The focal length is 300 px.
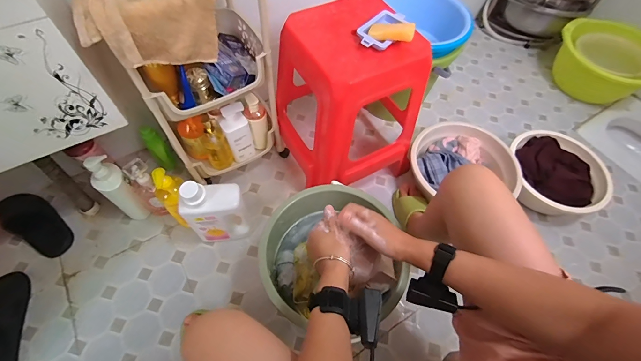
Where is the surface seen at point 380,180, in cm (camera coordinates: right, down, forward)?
(21.0, -0.1, 106.8)

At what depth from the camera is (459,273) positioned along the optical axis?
0.425m

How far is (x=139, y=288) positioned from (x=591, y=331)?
3.193ft

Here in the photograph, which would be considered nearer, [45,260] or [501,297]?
[501,297]

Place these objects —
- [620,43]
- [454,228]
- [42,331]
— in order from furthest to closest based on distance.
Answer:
1. [620,43]
2. [42,331]
3. [454,228]

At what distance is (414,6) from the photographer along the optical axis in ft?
3.468

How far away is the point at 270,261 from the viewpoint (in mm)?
757

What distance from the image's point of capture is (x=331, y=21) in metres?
0.752

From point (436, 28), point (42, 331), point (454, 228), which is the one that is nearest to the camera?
point (454, 228)

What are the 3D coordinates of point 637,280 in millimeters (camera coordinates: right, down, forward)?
(963, 303, 923)

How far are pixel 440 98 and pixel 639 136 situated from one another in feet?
2.747

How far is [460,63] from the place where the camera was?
1411mm

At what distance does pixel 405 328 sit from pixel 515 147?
0.716 metres

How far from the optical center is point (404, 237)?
0.471 meters

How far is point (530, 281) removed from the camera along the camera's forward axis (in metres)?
0.381

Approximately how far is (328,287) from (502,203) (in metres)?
0.308

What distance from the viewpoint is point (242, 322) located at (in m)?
0.388

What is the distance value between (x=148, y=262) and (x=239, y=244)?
10.34 inches

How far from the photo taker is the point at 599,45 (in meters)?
1.259

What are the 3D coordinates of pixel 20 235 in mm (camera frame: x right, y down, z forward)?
(-860, 157, 870)

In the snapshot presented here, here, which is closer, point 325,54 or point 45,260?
point 325,54

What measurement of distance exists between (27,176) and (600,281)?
1778 mm

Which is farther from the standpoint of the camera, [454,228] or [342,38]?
[342,38]
